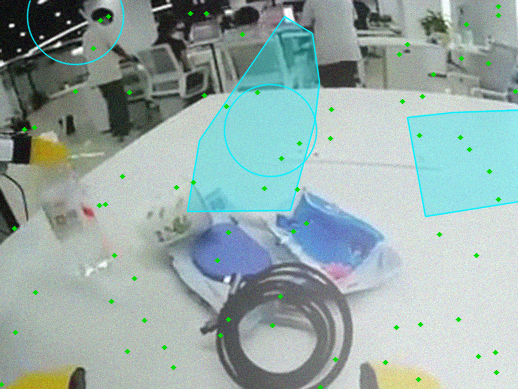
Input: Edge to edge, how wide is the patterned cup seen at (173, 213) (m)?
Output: 0.081m
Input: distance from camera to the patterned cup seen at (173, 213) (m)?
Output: 0.376m
